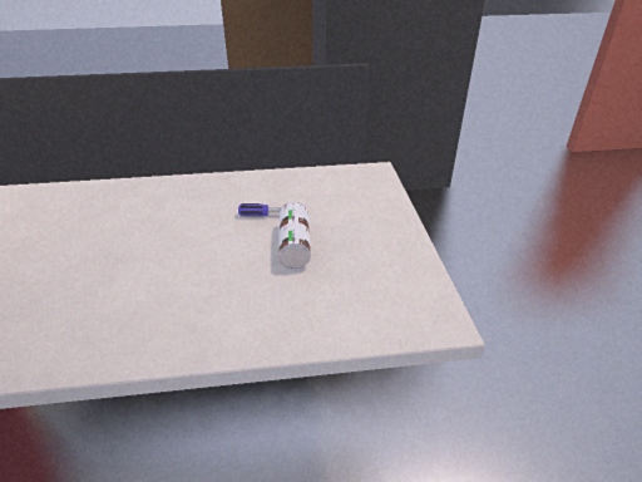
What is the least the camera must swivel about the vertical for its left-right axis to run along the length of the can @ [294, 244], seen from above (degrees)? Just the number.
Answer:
87
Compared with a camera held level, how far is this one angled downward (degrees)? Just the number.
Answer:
37
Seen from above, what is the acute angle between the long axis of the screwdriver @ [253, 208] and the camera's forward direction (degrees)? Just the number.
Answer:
89
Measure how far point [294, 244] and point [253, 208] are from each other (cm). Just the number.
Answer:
18
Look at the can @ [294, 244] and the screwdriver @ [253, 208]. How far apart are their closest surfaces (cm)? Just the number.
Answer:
3
